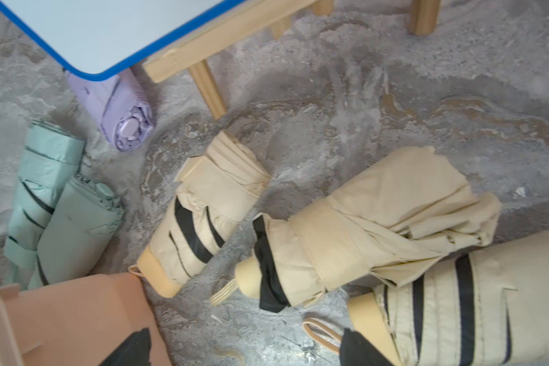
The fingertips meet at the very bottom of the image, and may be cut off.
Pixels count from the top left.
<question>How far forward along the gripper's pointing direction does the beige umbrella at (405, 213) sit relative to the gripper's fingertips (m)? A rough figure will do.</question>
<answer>0.07 meters</answer>
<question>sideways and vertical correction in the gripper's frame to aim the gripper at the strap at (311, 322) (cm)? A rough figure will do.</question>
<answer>6 centimeters to the right, 10 centimeters down</answer>
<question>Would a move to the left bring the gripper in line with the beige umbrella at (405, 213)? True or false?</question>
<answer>false</answer>
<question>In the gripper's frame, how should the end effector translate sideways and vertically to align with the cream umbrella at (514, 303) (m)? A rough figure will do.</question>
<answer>0.16 meters to the right, 0.03 meters down</answer>
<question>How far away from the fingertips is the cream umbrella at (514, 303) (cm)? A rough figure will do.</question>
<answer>17 centimeters</answer>
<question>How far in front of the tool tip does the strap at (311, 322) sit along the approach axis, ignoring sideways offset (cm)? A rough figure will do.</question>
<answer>9 centimeters</answer>
